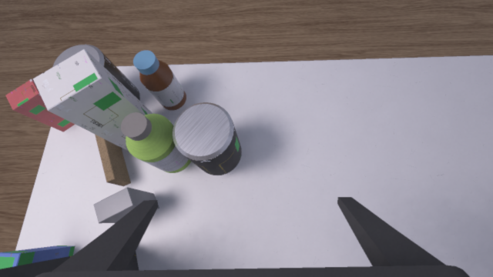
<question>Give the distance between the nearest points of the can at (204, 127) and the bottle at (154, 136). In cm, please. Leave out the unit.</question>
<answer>0.4</answer>
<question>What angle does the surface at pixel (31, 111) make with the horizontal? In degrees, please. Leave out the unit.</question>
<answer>90</answer>
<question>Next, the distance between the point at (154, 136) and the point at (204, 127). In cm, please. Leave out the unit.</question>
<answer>6.1</answer>
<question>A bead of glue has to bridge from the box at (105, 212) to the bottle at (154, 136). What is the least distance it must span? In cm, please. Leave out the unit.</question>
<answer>3.6</answer>
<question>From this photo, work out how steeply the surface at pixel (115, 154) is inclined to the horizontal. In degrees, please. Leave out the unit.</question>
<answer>90</answer>
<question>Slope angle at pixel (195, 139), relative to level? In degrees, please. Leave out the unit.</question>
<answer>0</answer>
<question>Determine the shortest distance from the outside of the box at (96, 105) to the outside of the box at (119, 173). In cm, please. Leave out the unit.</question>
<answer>0.7</answer>
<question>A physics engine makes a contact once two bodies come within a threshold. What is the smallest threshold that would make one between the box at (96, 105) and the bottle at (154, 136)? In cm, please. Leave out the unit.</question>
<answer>1.1</answer>
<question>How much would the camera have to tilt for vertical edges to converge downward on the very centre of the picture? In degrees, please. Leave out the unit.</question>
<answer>19</answer>
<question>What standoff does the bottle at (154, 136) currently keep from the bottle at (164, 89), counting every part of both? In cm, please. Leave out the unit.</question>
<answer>4.7</answer>
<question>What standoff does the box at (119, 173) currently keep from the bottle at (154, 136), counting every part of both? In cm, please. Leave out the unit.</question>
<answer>4.7</answer>
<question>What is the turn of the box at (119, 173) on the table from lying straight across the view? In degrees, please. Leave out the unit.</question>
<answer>66</answer>
